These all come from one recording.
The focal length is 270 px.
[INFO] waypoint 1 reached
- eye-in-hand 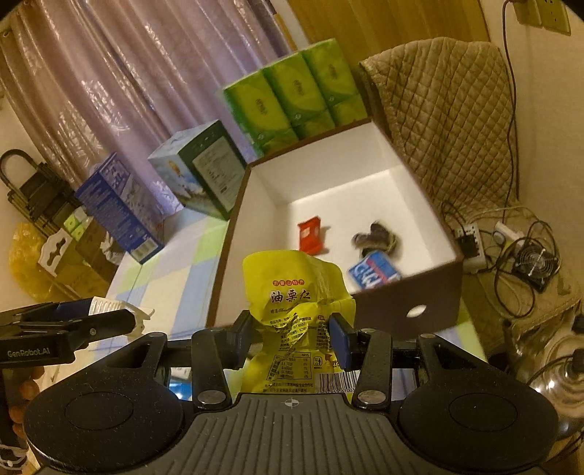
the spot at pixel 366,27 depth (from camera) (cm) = 45.2
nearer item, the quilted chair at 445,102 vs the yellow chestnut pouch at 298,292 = yellow chestnut pouch
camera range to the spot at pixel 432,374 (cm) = 6.2
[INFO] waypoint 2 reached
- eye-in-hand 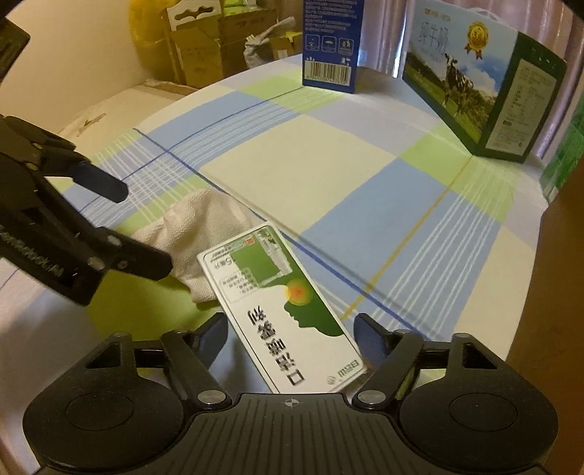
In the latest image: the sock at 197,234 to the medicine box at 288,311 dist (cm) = 8.0
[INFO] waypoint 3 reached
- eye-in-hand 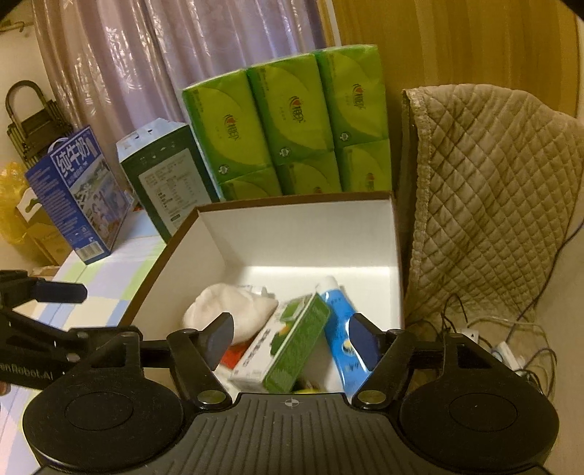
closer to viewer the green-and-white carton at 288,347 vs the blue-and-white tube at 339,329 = green-and-white carton
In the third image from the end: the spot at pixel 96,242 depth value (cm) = 116.9
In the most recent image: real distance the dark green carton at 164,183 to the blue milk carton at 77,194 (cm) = 25.9
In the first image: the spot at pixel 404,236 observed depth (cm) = 37.5
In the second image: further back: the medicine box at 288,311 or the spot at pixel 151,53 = spot at pixel 151,53
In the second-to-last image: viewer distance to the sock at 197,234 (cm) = 17.6
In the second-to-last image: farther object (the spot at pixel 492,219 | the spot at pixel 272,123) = spot at pixel 272,123
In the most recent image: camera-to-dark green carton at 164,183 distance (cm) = 40.0
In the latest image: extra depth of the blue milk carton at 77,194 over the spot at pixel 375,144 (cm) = 10.3
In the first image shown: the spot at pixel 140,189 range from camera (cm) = 73.7
